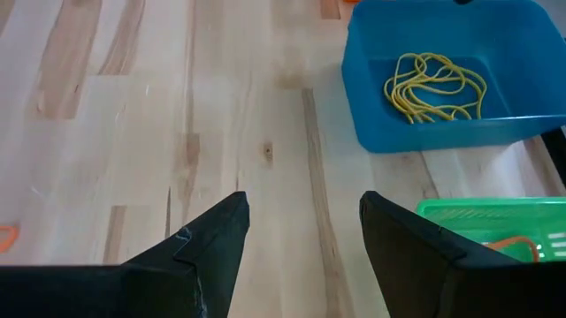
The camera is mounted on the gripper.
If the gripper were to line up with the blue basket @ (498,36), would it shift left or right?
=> right
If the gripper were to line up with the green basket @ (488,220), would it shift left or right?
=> right
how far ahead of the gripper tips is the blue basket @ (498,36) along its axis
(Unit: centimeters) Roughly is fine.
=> 22 cm
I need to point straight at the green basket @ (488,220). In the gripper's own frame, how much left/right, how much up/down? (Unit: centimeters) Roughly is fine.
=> right by 15 cm; down by 7 cm
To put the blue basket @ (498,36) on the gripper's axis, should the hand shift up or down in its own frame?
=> up
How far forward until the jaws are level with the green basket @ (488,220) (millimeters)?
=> 91 mm
